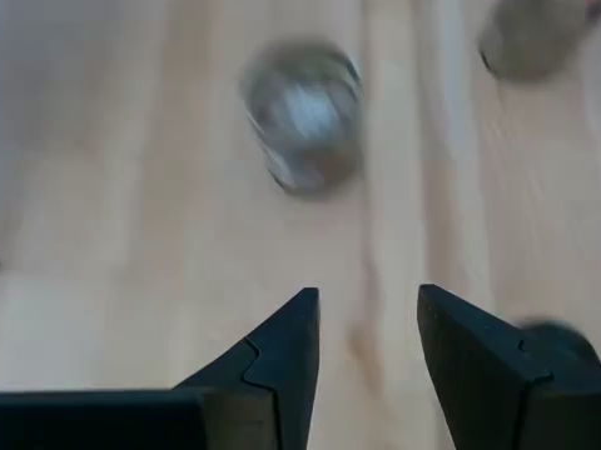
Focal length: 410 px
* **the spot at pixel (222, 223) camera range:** 0.32 meters
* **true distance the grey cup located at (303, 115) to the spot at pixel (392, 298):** 0.14 meters
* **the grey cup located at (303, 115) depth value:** 0.25 meters
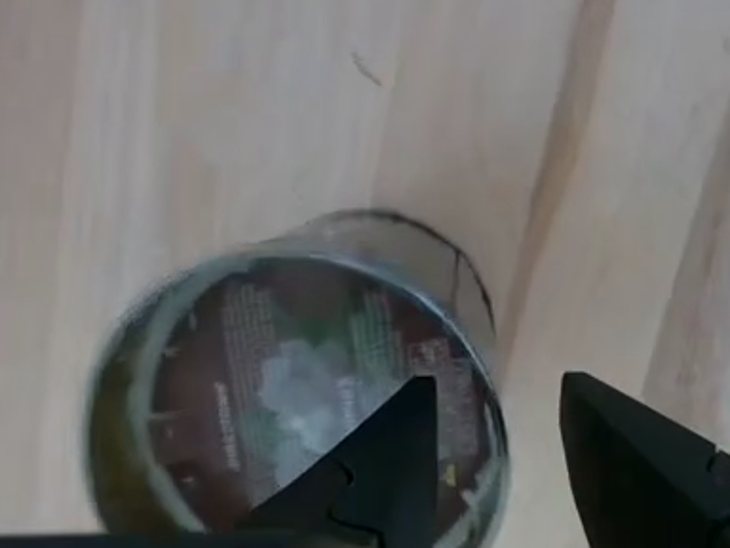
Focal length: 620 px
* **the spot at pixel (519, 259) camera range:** 0.18 meters
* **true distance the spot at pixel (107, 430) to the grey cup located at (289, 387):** 0.03 meters
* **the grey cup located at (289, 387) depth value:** 0.11 meters
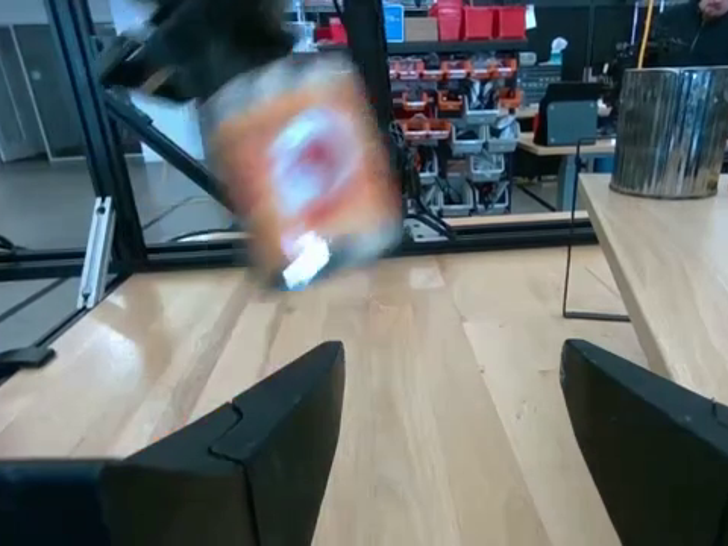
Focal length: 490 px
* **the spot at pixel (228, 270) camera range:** 0.70 meters
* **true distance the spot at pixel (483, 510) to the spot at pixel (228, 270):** 0.51 meters
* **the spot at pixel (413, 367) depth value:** 0.43 meters
